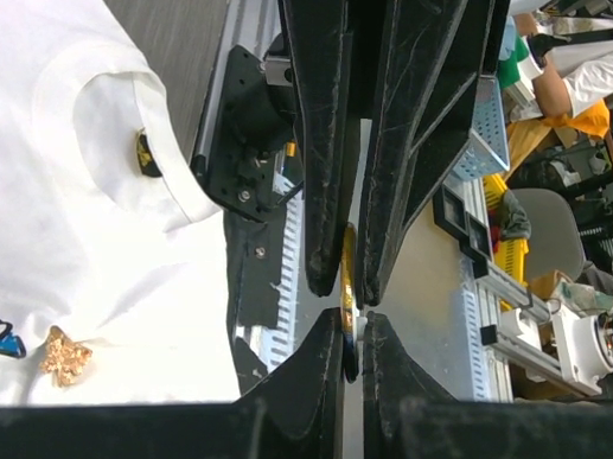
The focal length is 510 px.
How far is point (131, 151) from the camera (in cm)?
40.8
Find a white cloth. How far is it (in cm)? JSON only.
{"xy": [24, 238], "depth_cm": 31.9}
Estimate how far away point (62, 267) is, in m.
0.326
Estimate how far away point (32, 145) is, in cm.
34.8
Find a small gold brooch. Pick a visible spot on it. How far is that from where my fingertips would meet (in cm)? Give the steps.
Where the fingertips would meet: pixel (347, 316), depth ≈ 14.9 cm
Small gold brooch: pixel (66, 358), depth ≈ 31.4 cm
Ahead = object depth - fingertip depth = 31.4 - 14.9 = 16.5 cm
Right of the fingertips ≈ -17.7 cm
Down from the fingertips ≈ 4.7 cm
Straight-line distance = sqrt(ahead^2 + right^2 + down^2) = sqrt(16.5^2 + (-17.7)^2 + 4.7^2) = 24.7 cm
